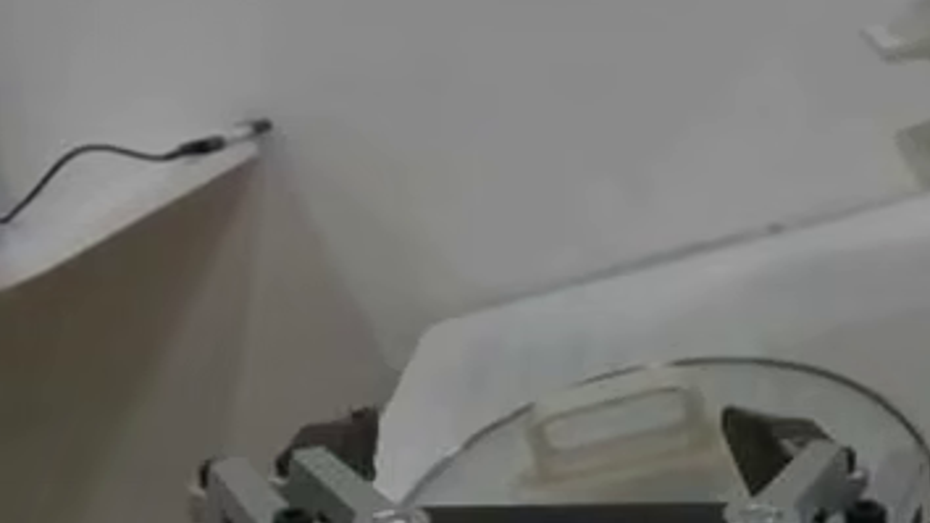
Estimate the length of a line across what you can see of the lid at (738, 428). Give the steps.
Real size ≈ 25.3 cm
Edge pixels: (478, 433), (911, 426)
Size in pixels = √((911 − 478)² + (433 − 426)²) = 433 px
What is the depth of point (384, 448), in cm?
58.6
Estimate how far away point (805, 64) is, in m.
0.699
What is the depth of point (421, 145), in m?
0.755
